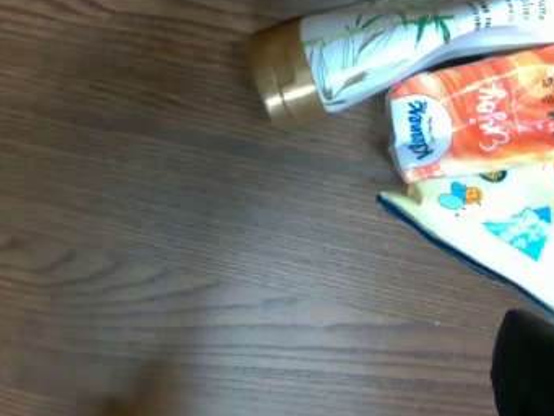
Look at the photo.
Query: Would turning the camera to the right make the packet near 486,116 drift toward the edge of the frame?
(a) yes (b) no
Result: b
Query: In a right-to-left scan of the image, is the packet near 486,116 met after or before the midpoint?
(a) before (b) after
Result: a
